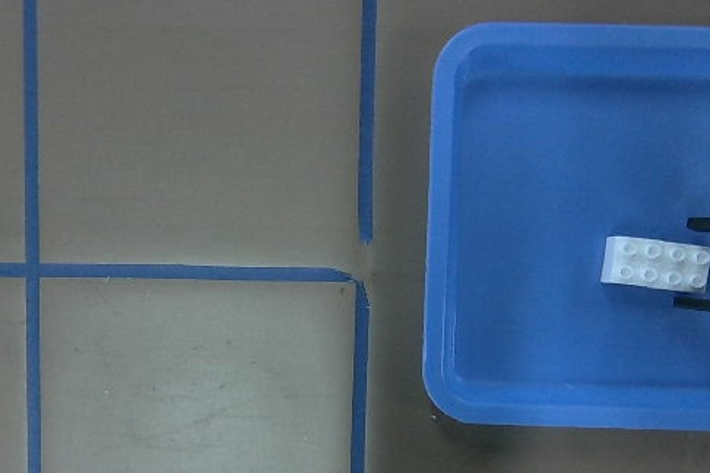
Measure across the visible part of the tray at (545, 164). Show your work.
Real size ≈ 26.4 cm
Edges: (606, 426), (616, 25)
Size in pixels = √((616 − 606)² + (426 − 25)²) = 401 px
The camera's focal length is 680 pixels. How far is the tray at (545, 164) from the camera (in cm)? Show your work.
Distance = focal length × real size ÷ size in pixels = 680 × 26.4 ÷ 401 = 44.8 cm
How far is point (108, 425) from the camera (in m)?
0.501
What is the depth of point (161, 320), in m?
0.494
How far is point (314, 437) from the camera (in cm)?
49.7
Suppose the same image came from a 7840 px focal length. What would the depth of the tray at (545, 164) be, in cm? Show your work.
Distance = focal length × real size ÷ size in pixels = 7840 × 26.4 ÷ 401 = 516.1 cm
